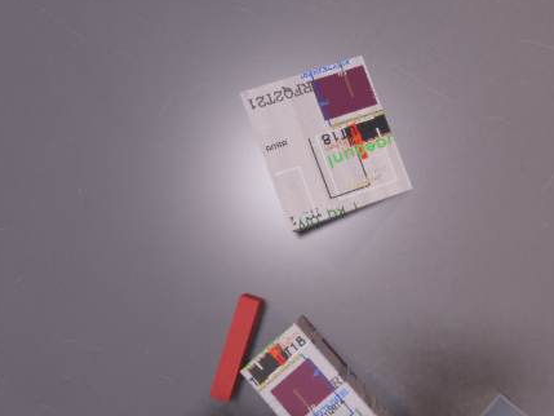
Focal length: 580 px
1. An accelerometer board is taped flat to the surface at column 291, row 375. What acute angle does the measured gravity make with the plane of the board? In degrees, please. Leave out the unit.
90
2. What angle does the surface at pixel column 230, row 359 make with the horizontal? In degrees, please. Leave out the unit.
0
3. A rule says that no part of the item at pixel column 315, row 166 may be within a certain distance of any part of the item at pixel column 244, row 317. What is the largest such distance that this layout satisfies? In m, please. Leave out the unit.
0.044
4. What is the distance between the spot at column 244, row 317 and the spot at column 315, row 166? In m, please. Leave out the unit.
0.095
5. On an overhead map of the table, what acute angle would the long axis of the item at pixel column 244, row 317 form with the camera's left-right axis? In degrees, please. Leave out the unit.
73
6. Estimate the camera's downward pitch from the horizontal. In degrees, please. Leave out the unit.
81
